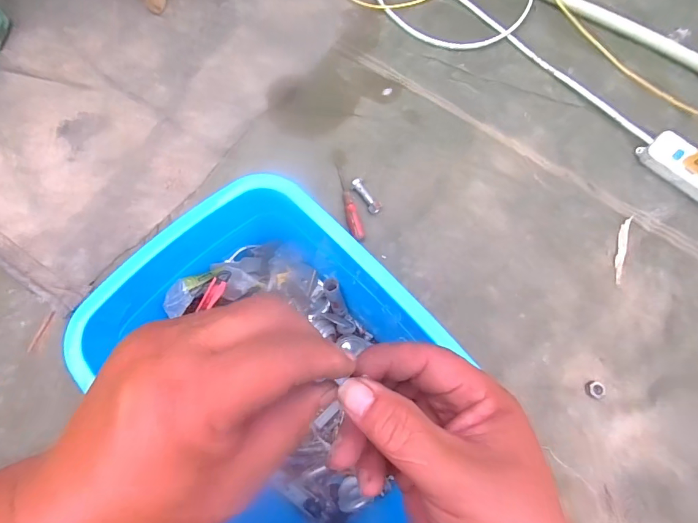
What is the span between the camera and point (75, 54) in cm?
68.7

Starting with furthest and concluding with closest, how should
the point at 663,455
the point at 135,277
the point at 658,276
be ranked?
the point at 658,276 → the point at 663,455 → the point at 135,277

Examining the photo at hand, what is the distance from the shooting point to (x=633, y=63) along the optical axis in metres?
0.704

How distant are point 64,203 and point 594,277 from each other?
819 millimetres

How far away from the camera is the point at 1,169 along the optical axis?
0.632 m

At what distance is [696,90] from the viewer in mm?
670

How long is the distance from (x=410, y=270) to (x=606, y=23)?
1.795ft

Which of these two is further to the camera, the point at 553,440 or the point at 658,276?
the point at 658,276

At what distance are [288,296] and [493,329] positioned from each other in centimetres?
29.8

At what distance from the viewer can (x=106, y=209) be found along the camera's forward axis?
616 millimetres

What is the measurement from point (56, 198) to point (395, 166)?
1.750ft

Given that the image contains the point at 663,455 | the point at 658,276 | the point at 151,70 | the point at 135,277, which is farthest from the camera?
the point at 151,70

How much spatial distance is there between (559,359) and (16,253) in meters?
0.810

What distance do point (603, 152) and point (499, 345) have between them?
35.1cm

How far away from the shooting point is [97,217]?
613mm

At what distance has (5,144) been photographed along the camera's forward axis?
0.643 meters

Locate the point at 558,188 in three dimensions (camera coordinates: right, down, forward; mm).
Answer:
(322, -112, 643)

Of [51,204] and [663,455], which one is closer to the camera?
[663,455]

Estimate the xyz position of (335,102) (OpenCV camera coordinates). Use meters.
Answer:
(-0.023, -0.263, 0.678)

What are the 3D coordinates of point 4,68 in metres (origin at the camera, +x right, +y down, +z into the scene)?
(-0.576, -0.323, 0.667)

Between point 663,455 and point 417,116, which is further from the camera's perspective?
point 417,116

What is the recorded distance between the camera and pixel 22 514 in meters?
0.145

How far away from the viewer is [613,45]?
0.711 metres
